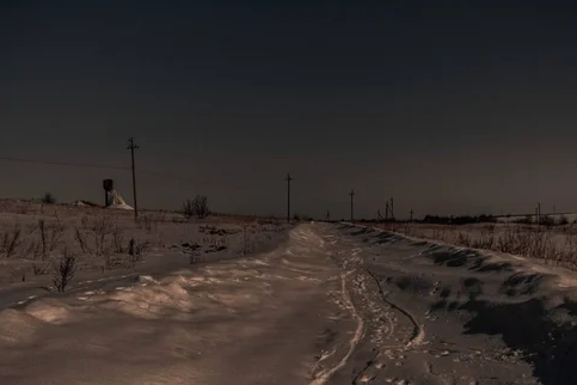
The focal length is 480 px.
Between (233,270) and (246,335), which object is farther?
(233,270)

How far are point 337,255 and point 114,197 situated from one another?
52.8 meters

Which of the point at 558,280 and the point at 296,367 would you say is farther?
the point at 558,280

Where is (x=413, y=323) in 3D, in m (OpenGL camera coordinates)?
(1.55, -1.62, -5.82)

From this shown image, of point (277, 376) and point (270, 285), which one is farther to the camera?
point (270, 285)

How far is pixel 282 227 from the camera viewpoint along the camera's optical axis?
27808 millimetres

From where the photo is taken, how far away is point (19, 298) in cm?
569

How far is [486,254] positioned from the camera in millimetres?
8885

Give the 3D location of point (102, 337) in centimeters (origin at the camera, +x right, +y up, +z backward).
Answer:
(-162, -126, -418)

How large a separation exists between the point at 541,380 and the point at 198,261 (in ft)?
25.0

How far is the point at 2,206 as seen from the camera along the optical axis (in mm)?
25205

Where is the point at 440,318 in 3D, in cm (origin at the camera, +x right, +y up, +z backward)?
(193, -161, -601)

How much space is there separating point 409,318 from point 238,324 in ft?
7.21

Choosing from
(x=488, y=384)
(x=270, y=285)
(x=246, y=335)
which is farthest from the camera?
(x=270, y=285)

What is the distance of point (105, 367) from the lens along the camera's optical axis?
141 inches

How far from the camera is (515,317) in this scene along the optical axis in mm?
5149

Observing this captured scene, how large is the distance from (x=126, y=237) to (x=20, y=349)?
1260 cm

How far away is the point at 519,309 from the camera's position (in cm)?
524

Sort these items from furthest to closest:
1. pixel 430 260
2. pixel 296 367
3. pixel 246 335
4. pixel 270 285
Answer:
pixel 430 260
pixel 270 285
pixel 246 335
pixel 296 367

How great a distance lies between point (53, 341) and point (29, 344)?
0.62 feet

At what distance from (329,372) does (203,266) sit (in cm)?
454

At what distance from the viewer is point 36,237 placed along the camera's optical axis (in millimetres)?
13348

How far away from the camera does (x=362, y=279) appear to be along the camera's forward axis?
9378mm
